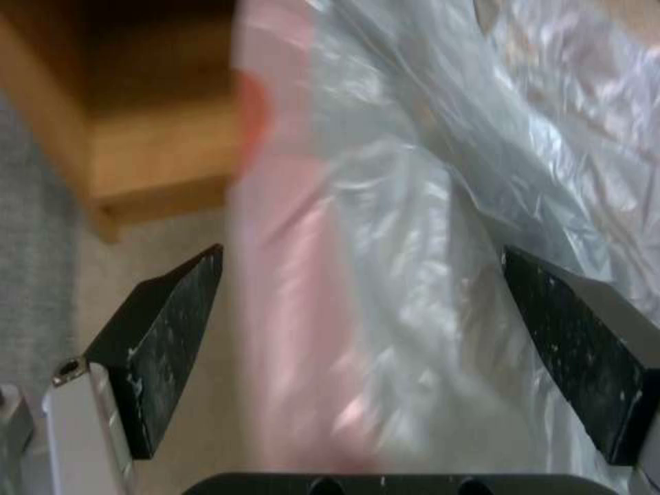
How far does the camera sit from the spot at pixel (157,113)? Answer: 37.7 cm
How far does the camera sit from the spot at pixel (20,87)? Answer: 23.8 cm
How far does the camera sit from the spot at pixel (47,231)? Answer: 38.7 cm
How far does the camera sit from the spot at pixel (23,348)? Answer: 34.3 cm
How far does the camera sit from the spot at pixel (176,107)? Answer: 38.4 cm
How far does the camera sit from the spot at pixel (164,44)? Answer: 41.4 cm
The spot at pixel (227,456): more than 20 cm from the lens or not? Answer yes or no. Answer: Yes
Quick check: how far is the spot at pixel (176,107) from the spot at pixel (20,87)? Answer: 15.7 cm
